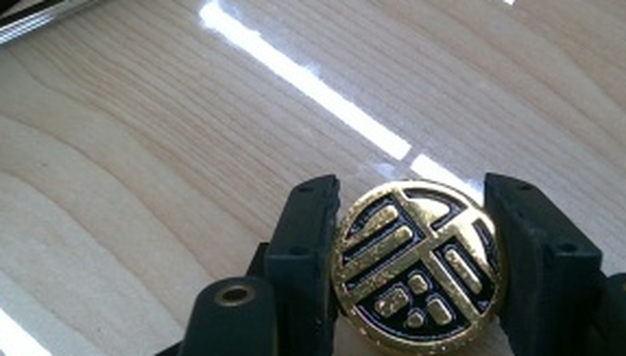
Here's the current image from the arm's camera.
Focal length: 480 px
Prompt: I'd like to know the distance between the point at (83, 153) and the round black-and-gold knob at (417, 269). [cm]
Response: The distance is about 9.9 centimeters.

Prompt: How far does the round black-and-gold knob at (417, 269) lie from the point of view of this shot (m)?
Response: Looks like 0.081 meters.

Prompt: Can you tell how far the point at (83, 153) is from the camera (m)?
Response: Roughly 0.135 meters from the viewpoint.

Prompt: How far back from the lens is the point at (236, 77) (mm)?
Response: Maybe 140 millimeters.

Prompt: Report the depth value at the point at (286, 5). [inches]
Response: Somewhere near 5.8 inches.

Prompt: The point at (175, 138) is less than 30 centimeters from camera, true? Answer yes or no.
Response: Yes.

